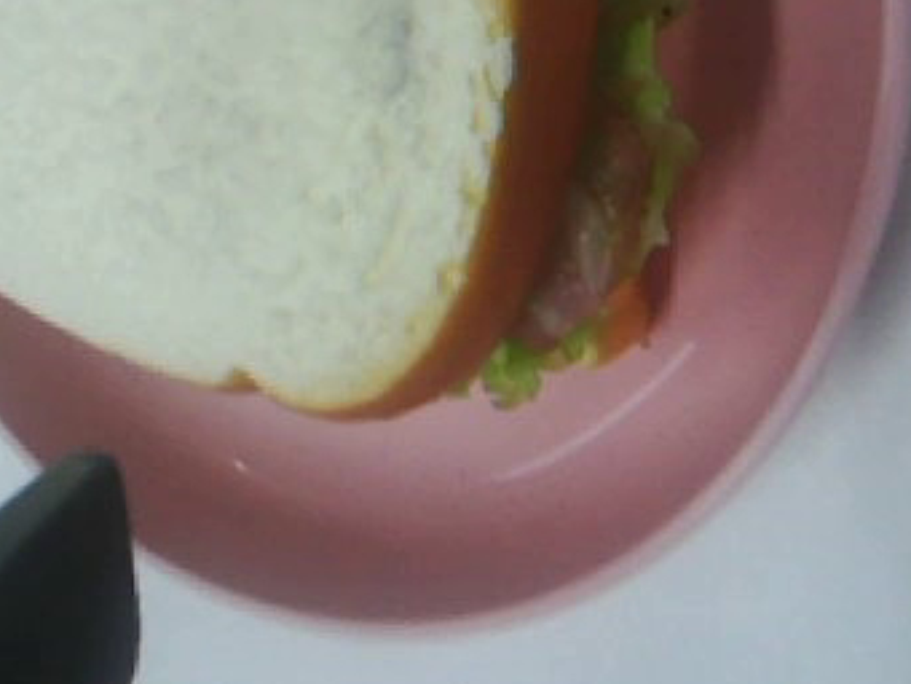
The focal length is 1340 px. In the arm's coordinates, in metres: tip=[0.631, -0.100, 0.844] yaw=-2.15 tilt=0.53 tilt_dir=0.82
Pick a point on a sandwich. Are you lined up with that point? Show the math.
Sandwich: at (164, 17)
Going straight down, the gripper lands at: (787, 268)
Gap right in the picture ≈ -0.080 m
Gap up in the picture ≈ 0.033 m
Picture right, in the arm's axes = (cos(yaw), sin(yaw)) = (cos(-2.15), sin(-2.15)) = (-0.547, -0.837)
Picture up, in the arm's axes = (-sin(yaw), cos(yaw)) = (0.837, -0.547)
Move = gap right · picture right + gap up · picture up = -0.080 · (-0.547, -0.837) + 0.033 · (0.837, -0.547) = (0.071, 0.049) m
Goal = tip + move = (0.631, -0.100) + (0.071, 0.049) = (0.702, -0.051) m
Length of the move = √(0.071² + 0.049²) = 0.086 m
Lined up (within 0.02 m)? 0.086 ≥ 0.02, so no
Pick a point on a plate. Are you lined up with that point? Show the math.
Plate: at (781, 127)
Going straight down, the gripper lands at: (787, 268)
Gap right in the picture ≈ -0.007 m
Gap up in the picture ≈ 0.017 m
Picture right, in the arm's axes = (cos(yaw), sin(yaw)) = (cos(-2.15), sin(-2.15)) = (-0.547, -0.837)
Picture up, in the arm's axes = (-sin(yaw), cos(yaw)) = (0.837, -0.547)
Move = gap right · picture right + gap up · picture up = -0.007 · (-0.547, -0.837) + 0.017 · (0.837, -0.547) = (0.018, -0.003) m
Goal = tip + move = (0.631, -0.100) + (0.018, -0.003) = (0.649, -0.103) m
Length of the move = √(0.018² + (-0.003)²) = 0.018 m
Lined up (within 0.02 m)? 0.018 < 0.02, so yes
